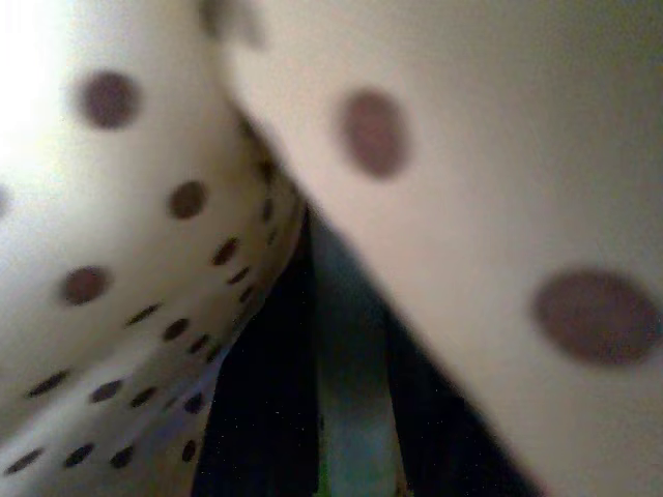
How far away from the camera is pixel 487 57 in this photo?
0.05 meters

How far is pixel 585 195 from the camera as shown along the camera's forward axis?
0.05m

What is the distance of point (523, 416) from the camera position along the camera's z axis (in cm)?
5.4

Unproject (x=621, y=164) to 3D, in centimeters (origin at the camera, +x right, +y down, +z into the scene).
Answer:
(3.3, -0.9, 4.5)

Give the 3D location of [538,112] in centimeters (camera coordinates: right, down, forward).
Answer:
(2.4, -1.5, 4.6)

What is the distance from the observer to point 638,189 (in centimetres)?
4.5

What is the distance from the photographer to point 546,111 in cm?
4.6

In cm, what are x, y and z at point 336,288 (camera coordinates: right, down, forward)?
(0.2, 0.7, 7.4)

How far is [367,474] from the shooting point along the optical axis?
0.294 ft

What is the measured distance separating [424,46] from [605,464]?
58 mm

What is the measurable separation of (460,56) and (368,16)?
1.3 centimetres

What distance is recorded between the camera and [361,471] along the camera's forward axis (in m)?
0.09

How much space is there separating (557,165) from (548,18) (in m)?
0.02

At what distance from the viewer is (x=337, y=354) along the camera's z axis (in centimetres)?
7.8

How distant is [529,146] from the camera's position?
47 mm

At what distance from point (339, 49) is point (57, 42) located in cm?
3.4

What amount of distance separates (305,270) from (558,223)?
1.65 inches
